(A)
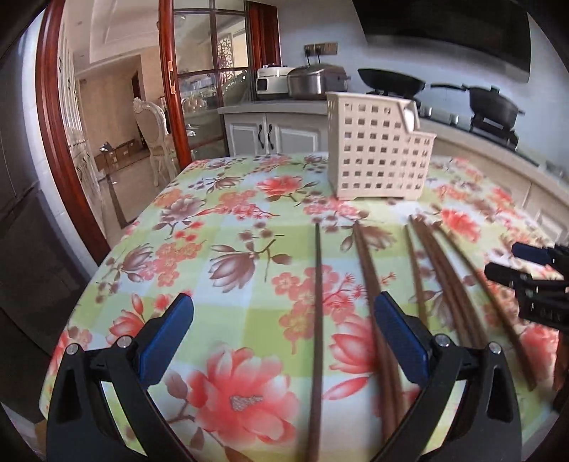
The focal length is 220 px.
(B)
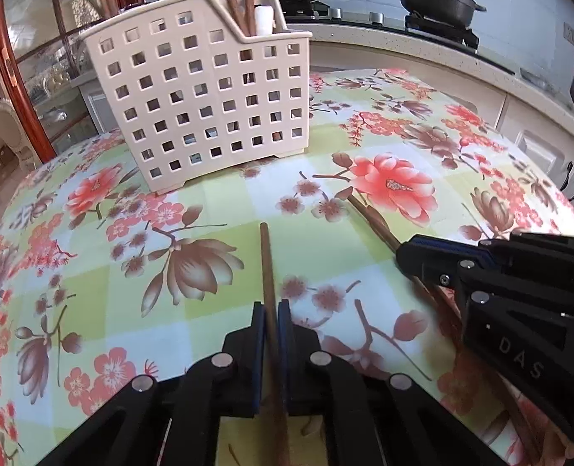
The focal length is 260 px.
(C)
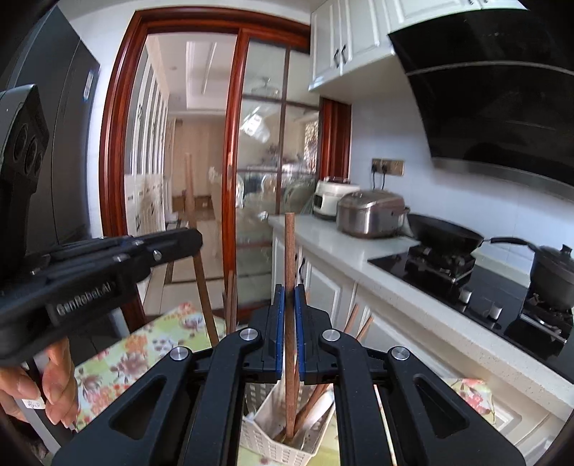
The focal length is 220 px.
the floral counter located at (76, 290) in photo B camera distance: 140 millimeters
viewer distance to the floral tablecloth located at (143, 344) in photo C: 382 millimeters
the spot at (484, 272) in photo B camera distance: 84 millimeters
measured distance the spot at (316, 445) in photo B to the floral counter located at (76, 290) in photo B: 185 millimeters
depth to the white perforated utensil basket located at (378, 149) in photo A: 251 millimeters
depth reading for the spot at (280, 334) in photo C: 82 millimeters
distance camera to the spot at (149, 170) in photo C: 2027 millimeters
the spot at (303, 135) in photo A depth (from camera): 868 millimeters
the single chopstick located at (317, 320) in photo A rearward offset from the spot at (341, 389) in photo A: 47 millimeters
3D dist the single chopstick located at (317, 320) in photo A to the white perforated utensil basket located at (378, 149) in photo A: 220 millimeters
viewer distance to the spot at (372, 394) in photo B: 63 millimeters
